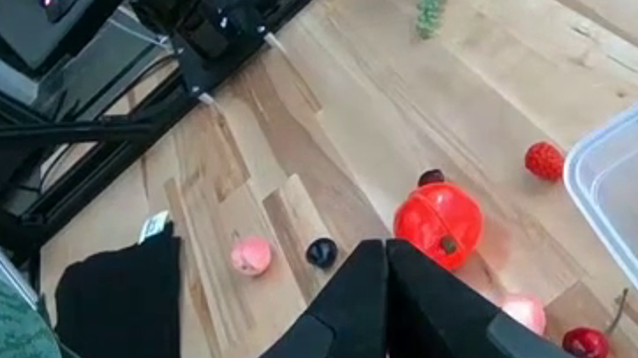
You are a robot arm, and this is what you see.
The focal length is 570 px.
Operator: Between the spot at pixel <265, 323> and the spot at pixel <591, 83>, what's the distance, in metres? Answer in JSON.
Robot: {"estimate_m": 0.314}
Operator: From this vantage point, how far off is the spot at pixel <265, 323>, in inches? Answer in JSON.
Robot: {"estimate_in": 18.8}
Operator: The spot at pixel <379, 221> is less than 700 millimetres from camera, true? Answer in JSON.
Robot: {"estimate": true}
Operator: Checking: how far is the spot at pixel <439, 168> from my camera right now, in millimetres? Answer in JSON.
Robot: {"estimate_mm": 452}
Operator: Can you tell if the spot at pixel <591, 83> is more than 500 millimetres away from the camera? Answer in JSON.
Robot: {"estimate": false}
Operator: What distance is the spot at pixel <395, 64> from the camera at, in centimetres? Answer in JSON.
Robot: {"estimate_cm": 54.7}
